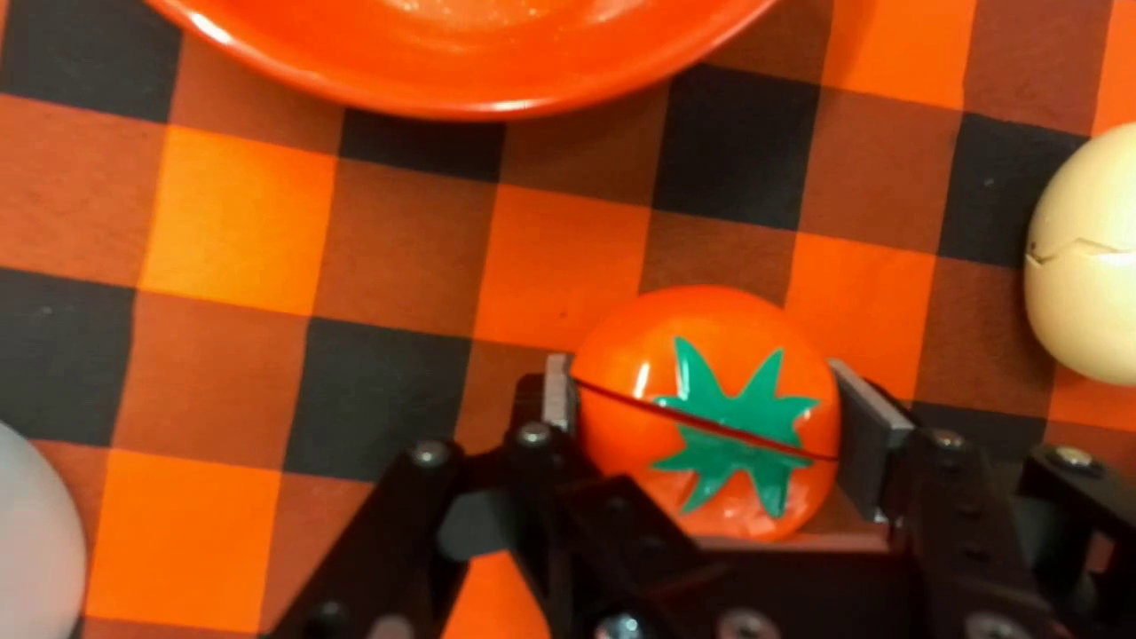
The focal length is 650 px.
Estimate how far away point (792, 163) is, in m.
0.175
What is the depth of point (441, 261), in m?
0.167
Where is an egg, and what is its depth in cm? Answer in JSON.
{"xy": [1083, 224], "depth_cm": 15.2}
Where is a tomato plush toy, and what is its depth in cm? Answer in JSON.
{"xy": [699, 374], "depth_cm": 13.2}
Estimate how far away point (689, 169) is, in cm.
17.2
